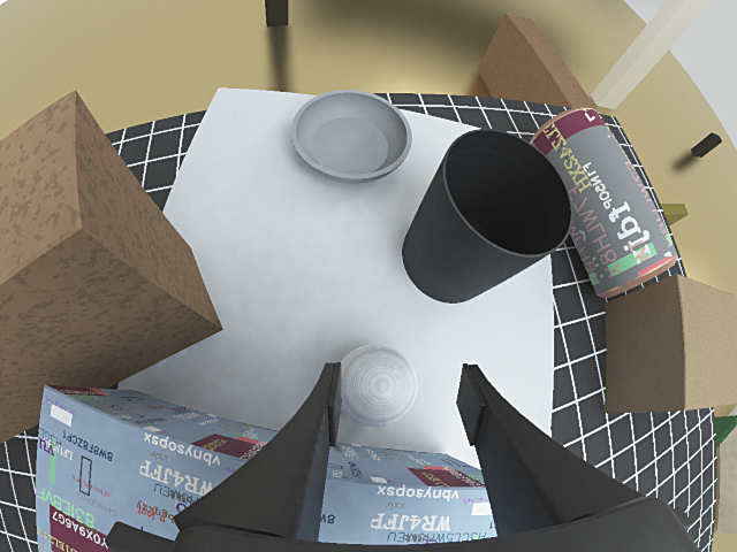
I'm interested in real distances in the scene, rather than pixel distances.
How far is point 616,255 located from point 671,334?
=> 6 centimeters
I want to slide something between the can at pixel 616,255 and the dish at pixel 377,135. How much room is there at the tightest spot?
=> 9 centimeters
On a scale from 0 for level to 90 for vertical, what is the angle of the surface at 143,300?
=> 90 degrees
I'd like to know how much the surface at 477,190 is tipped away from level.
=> 88 degrees
